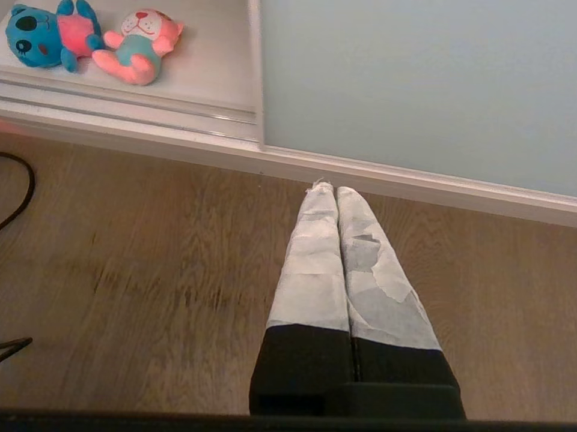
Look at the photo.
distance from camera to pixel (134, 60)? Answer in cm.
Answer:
75.2 cm
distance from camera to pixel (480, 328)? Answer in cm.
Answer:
73.8 cm
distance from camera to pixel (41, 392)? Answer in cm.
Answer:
65.3 cm
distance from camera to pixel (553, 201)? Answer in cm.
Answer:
77.2 cm
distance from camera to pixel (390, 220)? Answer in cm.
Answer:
82.1 cm
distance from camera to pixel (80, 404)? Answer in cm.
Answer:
62.8 cm
